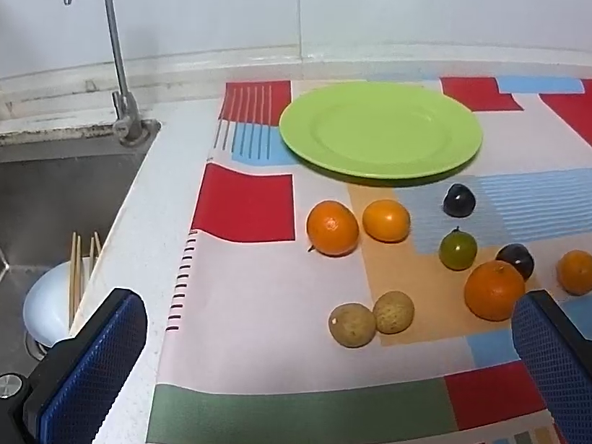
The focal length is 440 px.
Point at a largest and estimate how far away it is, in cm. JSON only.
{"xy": [494, 291], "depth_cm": 25.6}
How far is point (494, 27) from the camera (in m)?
0.575
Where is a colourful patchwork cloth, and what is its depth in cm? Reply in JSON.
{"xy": [335, 406], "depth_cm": 22.1}
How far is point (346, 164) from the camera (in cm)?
40.9
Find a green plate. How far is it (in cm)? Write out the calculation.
Location: (380, 128)
Opposite edges: (278, 128), (483, 136)
Apparent size = sqrt((483 - 278)^2 + (136 - 128)^2) = 205 px
Actual size ≈ 21.4 cm
Distance = focal length * actual size / apparent size = 440 * 21.4 / 205 = 45.9 cm
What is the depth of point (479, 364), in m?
0.241
